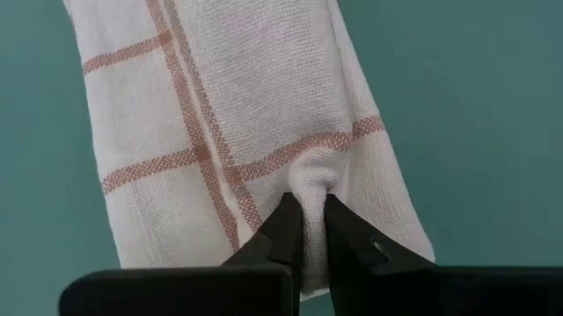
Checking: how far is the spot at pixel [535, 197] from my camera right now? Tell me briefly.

I'd estimate 12.5 cm.

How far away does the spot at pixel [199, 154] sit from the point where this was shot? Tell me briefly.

That's 12.3 cm.

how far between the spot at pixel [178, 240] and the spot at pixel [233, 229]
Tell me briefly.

Approximately 2.4 cm.

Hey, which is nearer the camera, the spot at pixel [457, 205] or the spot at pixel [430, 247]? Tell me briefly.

Going with the spot at pixel [430, 247].

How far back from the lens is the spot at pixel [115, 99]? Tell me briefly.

Depth: 12.7 cm.

